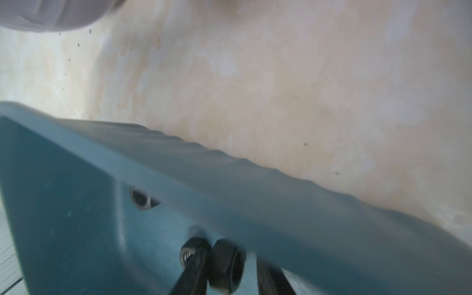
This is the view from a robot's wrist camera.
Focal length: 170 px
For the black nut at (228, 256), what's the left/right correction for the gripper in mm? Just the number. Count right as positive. -3
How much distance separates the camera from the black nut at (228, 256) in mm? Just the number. 91
